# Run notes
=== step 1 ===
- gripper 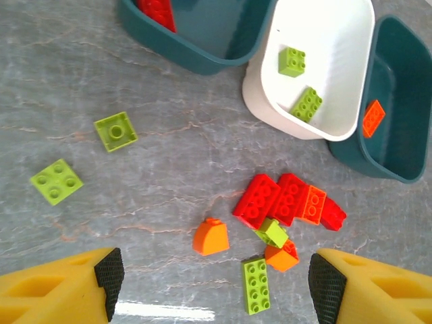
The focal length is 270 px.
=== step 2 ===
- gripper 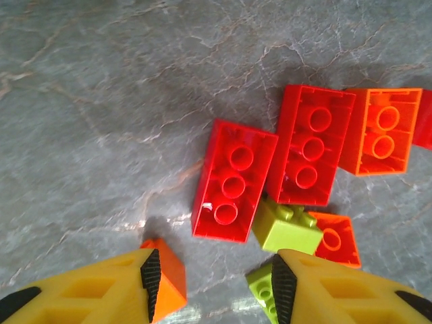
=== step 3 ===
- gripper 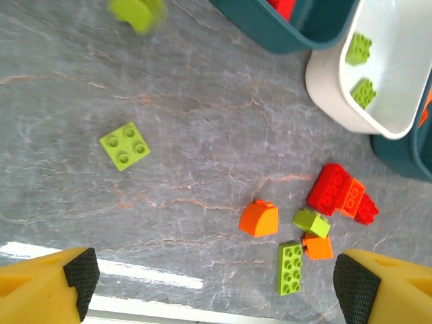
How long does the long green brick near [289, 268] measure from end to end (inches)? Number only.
2.7
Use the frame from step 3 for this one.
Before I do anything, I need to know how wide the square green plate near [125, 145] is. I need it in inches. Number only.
1.3
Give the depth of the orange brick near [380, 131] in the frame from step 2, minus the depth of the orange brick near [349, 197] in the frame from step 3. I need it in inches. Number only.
-8.6
